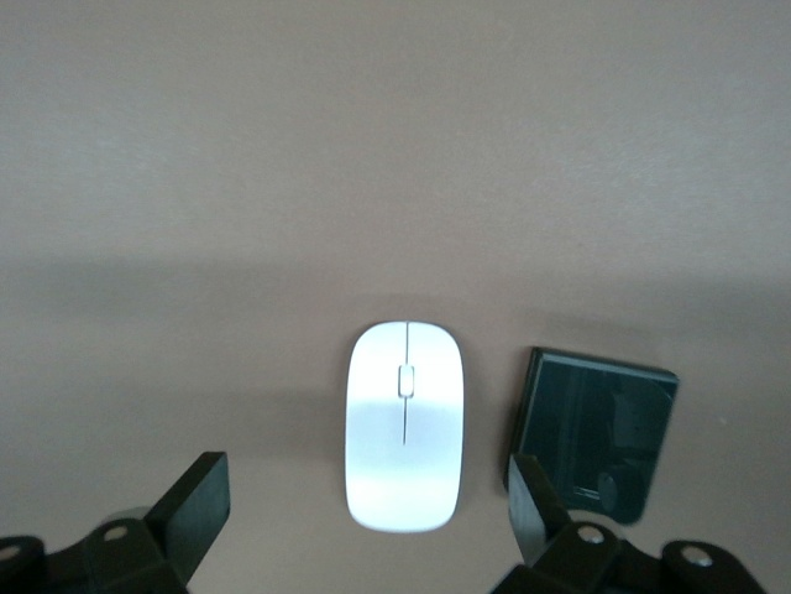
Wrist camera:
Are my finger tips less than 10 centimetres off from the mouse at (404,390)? yes
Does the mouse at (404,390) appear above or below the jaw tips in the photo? above
